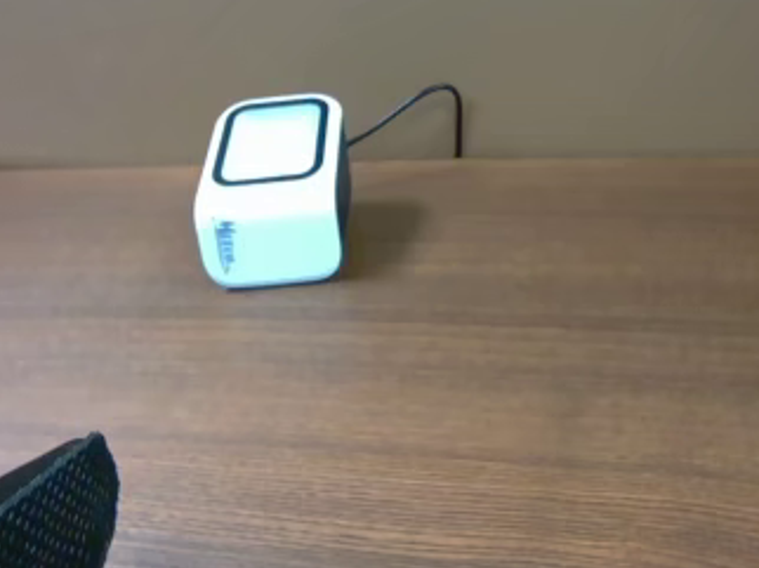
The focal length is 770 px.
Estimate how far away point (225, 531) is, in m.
0.316
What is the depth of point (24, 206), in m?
0.638
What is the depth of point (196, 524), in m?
0.320
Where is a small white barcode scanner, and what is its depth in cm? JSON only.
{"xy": [272, 189], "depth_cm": 47.2}
